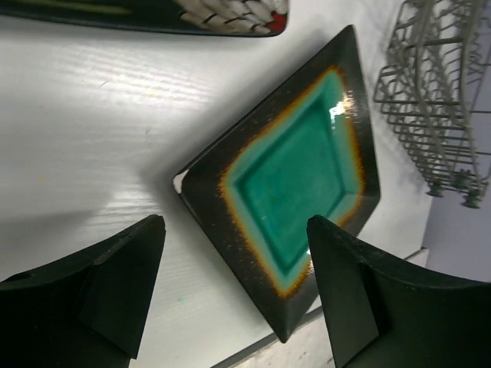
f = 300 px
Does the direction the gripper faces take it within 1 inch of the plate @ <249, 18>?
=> no
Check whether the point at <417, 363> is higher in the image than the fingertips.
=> no
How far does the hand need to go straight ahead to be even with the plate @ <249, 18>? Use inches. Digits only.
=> 4.3
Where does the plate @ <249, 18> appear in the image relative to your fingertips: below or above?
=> above
